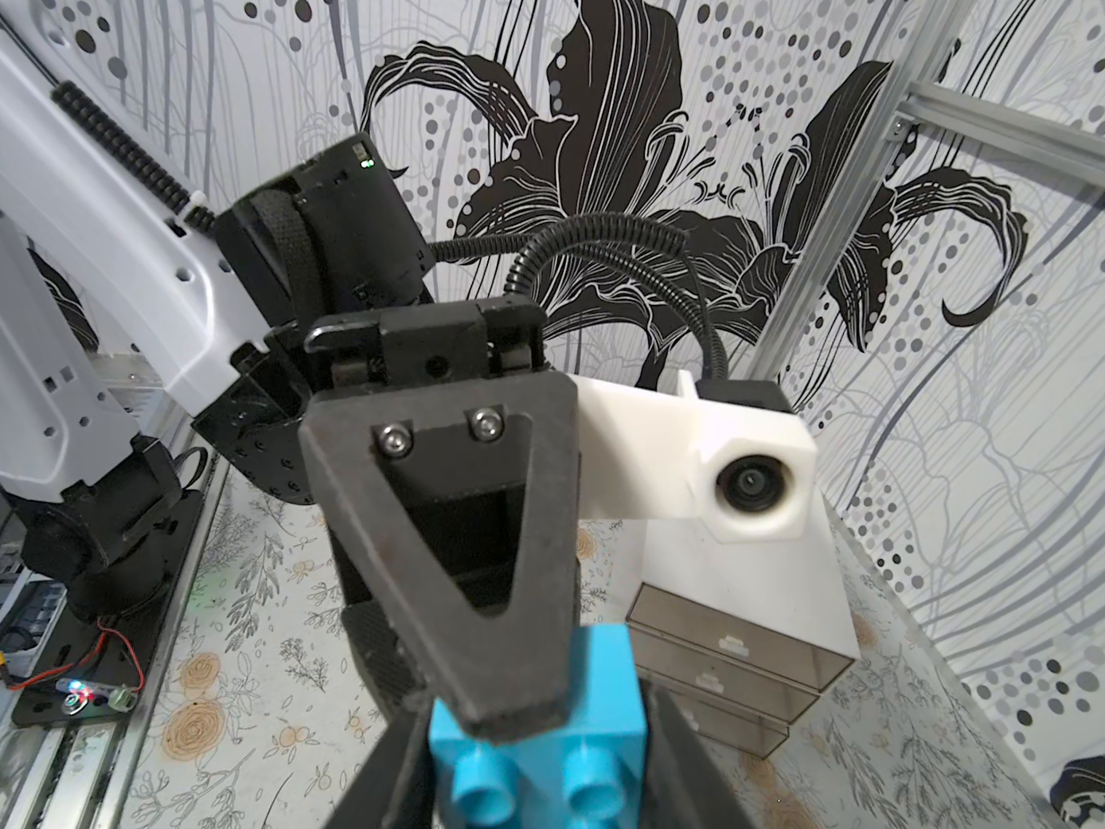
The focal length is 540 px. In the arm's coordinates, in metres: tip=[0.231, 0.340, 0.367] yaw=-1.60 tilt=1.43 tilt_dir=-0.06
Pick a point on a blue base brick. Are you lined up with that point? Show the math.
Blue base brick: pixel (535, 799)
Spot straight below the gripper: (538, 712)
Error right in the picture ≈ -0.002 m
Error up in the picture ≈ -0.015 m
Picture right, in the arm's axes = (cos(yaw), sin(yaw)) = (cos(-1.60), sin(-1.60)) = (-0.029, -1.000)
Picture up, in the arm's axes = (-sin(yaw), cos(yaw)) = (1.000, -0.029)
Move = error right × picture right + error up × picture up = -0.002 × (-0.029, -1.000) + (-0.015) × (1.000, -0.029) = (-0.015, 0.002) m
Target = tip + move = (0.231, 0.340) + (-0.015, 0.002) = (0.216, 0.342) m
Length of the move = √((-0.015)² + 0.002²) = 0.015 m
Lined up (within 0.02 m)? 0.015 < 0.02, so yes
